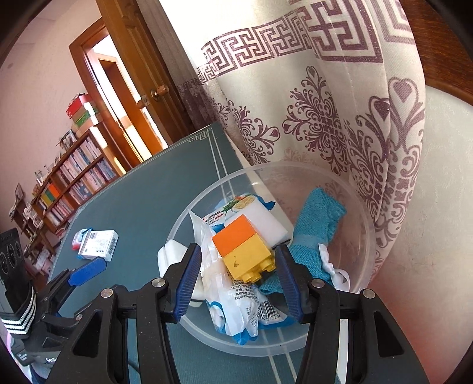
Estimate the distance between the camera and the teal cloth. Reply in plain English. The estimated depth of the teal cloth from the camera is 14.9 cm.
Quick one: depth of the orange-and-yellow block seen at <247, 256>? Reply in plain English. The camera sees the orange-and-yellow block seen at <247, 256> at a depth of 12.0 cm.
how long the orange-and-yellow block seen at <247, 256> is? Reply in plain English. The length of the orange-and-yellow block seen at <247, 256> is about 4.5 cm.
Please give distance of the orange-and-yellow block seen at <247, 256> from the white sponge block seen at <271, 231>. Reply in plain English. Straight-line distance, the orange-and-yellow block seen at <247, 256> to the white sponge block seen at <271, 231>: 4.6 cm.
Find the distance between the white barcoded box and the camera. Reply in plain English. As far as I can tell, the white barcoded box is 28.9 cm from the camera.
